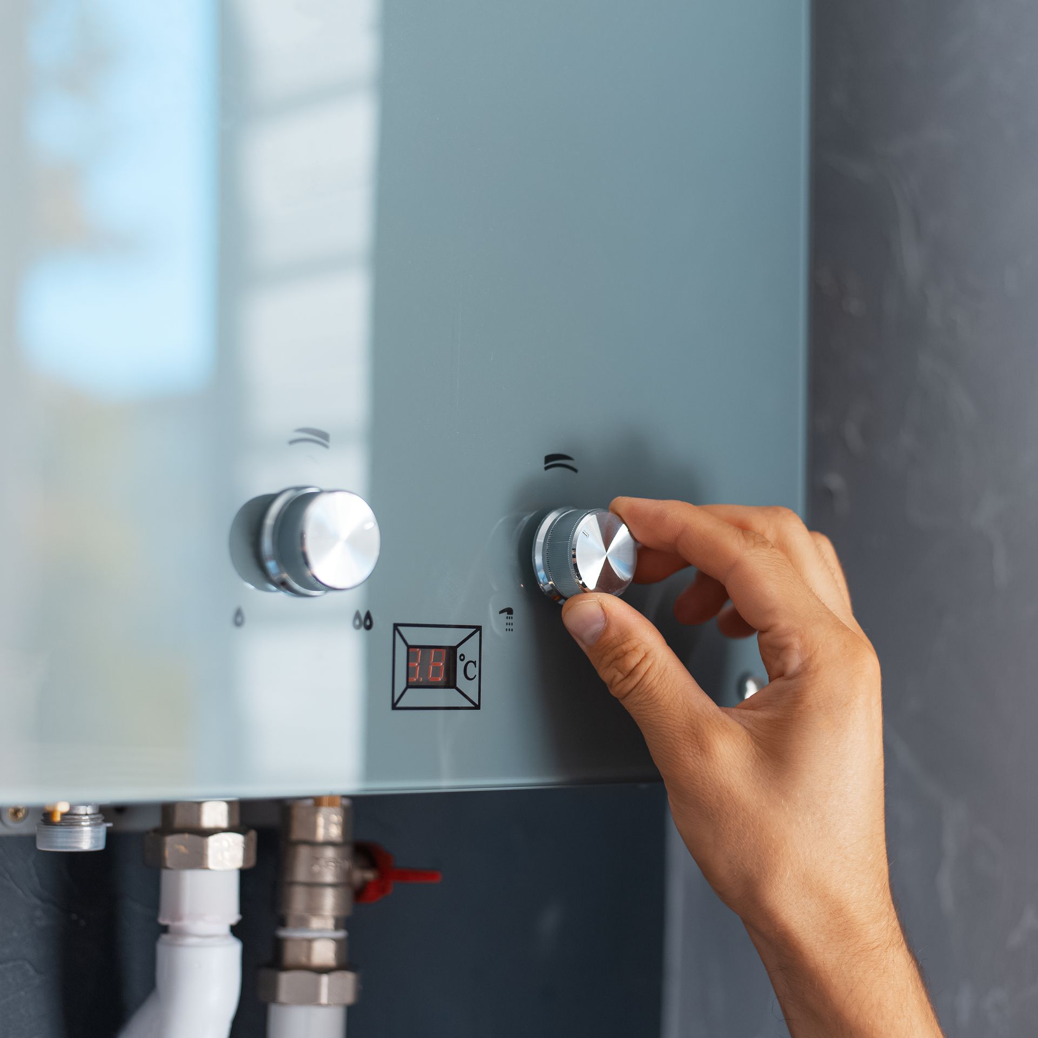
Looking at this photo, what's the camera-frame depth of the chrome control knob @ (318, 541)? It's 49.7 cm away.
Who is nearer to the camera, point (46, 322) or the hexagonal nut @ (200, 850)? Point (46, 322) is nearer.
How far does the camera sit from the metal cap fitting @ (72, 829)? 57.3 cm, roughly.
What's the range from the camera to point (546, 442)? I'd estimate 57.8 cm.
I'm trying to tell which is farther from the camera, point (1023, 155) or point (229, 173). Point (1023, 155), it's more distant.
